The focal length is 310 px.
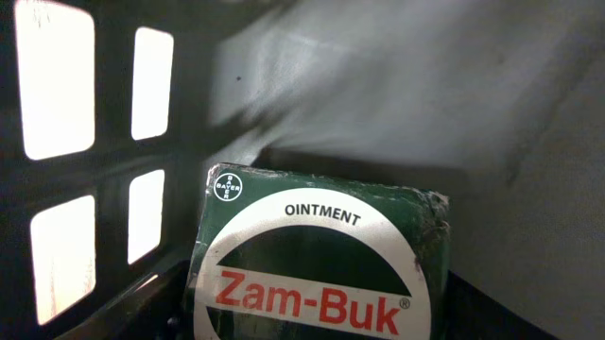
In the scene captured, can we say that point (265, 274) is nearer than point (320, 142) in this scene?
Yes

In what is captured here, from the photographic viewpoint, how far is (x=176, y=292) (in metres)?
0.085

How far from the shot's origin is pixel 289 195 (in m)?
0.080

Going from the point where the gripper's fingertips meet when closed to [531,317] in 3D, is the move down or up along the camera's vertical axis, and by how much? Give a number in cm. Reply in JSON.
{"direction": "down", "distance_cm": 1.8}

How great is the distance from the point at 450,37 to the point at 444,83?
0.043 ft

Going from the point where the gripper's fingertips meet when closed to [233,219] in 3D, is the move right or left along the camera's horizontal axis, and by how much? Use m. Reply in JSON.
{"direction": "left", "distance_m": 0.017}

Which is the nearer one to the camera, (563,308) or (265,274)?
(265,274)

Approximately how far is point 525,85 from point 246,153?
0.089 metres

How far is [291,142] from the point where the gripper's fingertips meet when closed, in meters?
0.044

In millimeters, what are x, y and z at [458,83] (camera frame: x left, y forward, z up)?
(-47, 92, 26)

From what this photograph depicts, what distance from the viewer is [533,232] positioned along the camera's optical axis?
0.328ft

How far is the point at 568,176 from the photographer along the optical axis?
0.094 m

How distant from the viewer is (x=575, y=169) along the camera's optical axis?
0.307 feet

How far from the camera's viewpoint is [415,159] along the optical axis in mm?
99

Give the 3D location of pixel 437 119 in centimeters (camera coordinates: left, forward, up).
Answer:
(-4.1, 9.5, 1.6)

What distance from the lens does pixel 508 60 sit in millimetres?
89

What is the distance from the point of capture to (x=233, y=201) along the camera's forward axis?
0.081 metres

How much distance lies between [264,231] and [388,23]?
0.229 feet

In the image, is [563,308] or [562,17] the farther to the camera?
[563,308]

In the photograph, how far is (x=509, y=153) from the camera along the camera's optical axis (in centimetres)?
9.5

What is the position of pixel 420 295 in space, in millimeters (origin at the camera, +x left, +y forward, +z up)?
(-27, 71, -29)

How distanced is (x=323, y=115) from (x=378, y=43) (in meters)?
0.027

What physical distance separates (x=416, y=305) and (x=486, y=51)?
74mm

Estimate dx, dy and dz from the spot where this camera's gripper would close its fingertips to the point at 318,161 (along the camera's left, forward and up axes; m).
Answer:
(-0.006, 0.009, 0.037)
